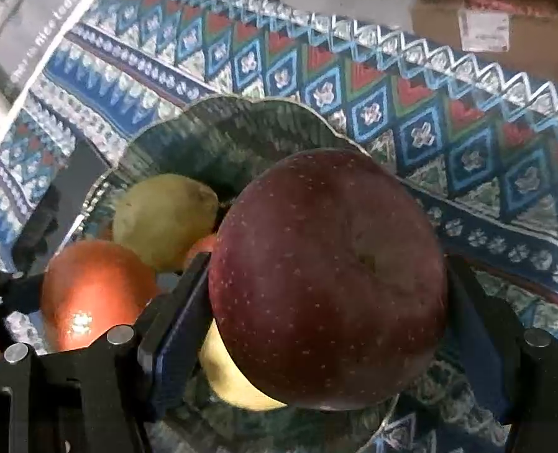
When the point at (287, 41) and the point at (552, 344) are compared by camera distance, the farther is the point at (287, 41).
Seen from the camera, of the point at (352, 450) and the point at (274, 343) the further one is the point at (352, 450).
The camera's distance to the point at (405, 398) comes out to 184 mm.
The point at (237, 271) is at a depth of 95 mm.
The point at (212, 22) has a depth from the camera of 292 mm.
The estimated distance from the point at (405, 398) to the point at (212, 22) is 314 mm.
